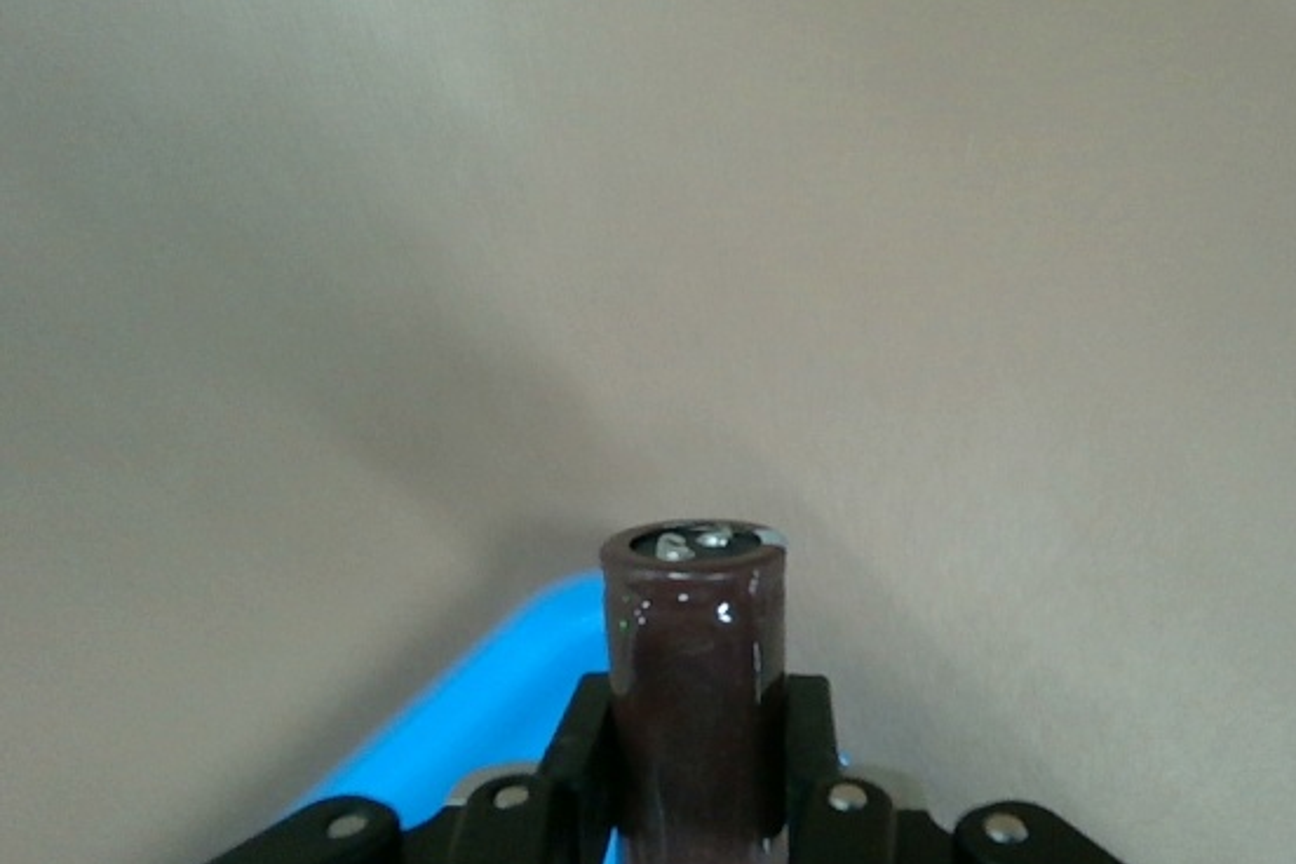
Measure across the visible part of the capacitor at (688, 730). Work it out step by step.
Physical size ≈ 2.6 cm
Endpoints: (616, 730), (785, 730)
Size in pixels = 785 − 616 = 169 px
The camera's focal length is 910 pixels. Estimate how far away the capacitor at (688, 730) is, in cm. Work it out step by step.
Depth = focal length × physical size ÷ size in pixels = 910 × 2.6 ÷ 169 = 14.0 cm
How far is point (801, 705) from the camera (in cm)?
14.7
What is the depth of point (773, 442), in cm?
28.1
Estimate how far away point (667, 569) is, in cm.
13.2
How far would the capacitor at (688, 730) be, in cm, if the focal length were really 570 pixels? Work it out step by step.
Depth = focal length × physical size ÷ size in pixels = 570 × 2.6 ÷ 169 = 8.8 cm
